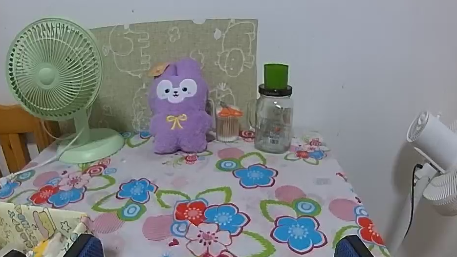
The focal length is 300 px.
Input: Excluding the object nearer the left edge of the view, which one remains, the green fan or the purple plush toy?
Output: the purple plush toy
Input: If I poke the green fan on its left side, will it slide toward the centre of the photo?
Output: yes
